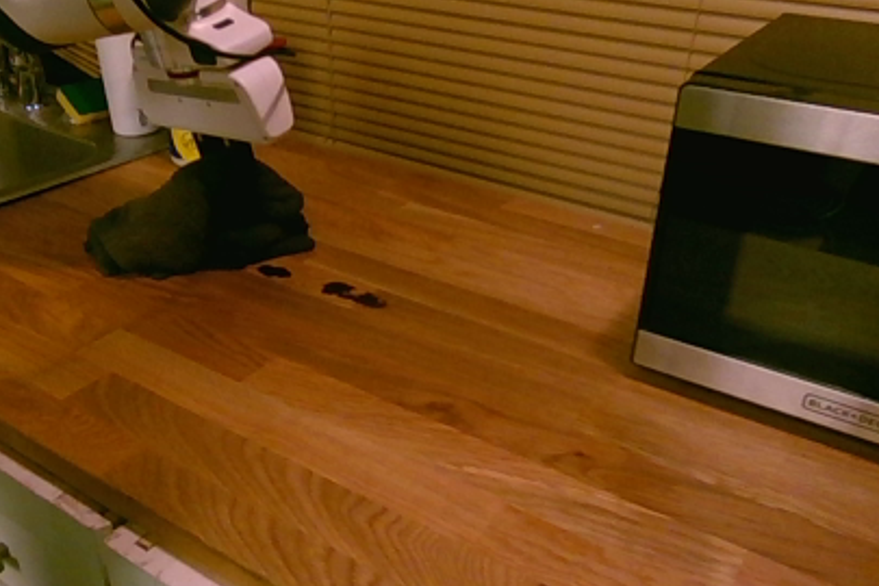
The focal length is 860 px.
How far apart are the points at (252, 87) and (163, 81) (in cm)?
14.1
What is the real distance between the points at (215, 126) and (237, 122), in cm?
3.7
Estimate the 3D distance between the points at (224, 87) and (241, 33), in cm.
5.7
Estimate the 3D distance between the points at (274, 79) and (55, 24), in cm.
18.8
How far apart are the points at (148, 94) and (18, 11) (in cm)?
20.9
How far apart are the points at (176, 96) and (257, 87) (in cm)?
12.5
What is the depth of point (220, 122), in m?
0.82
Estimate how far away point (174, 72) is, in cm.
81.2
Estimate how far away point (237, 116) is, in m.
0.80
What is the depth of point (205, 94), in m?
0.82
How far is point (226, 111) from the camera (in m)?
0.81
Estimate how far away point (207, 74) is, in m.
0.78
